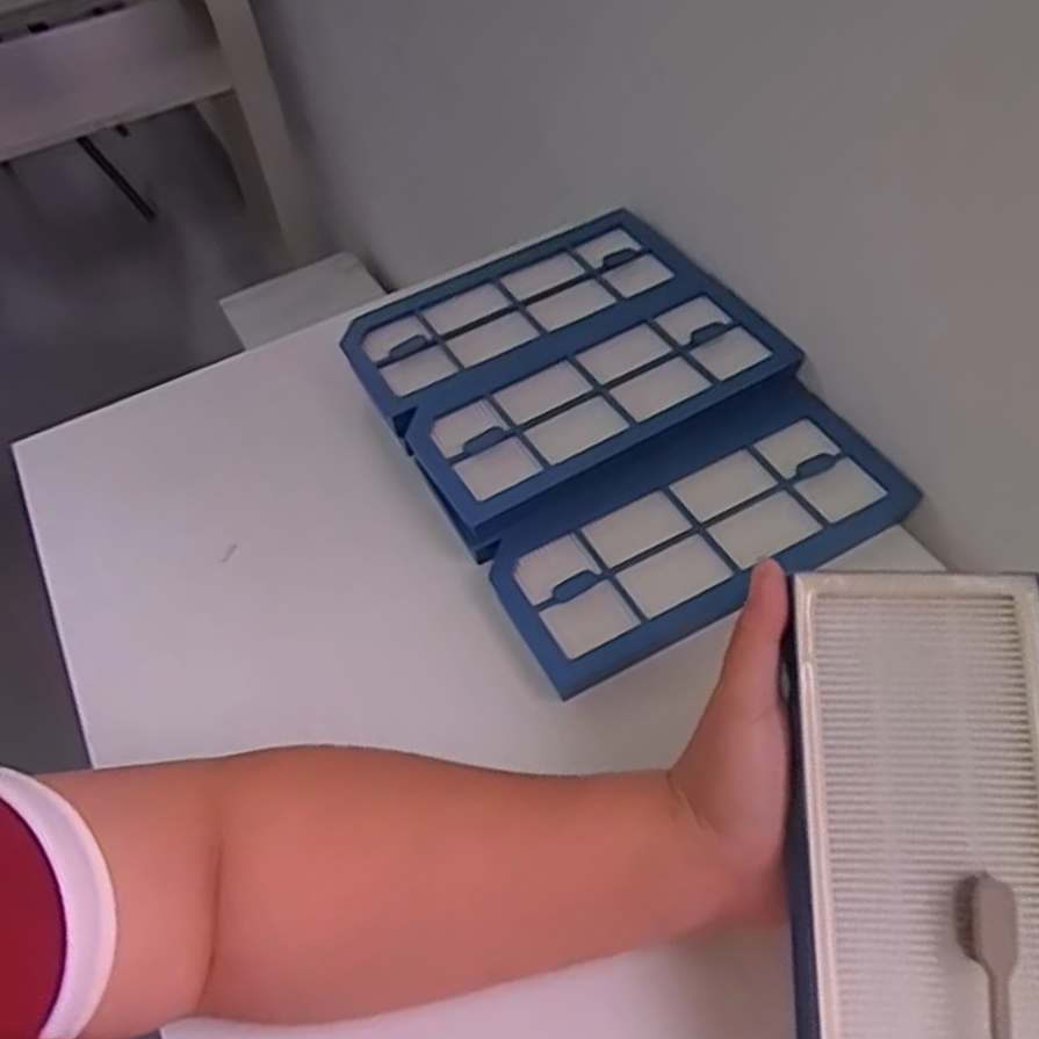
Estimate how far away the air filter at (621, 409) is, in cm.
47.2
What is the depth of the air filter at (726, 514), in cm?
43.2
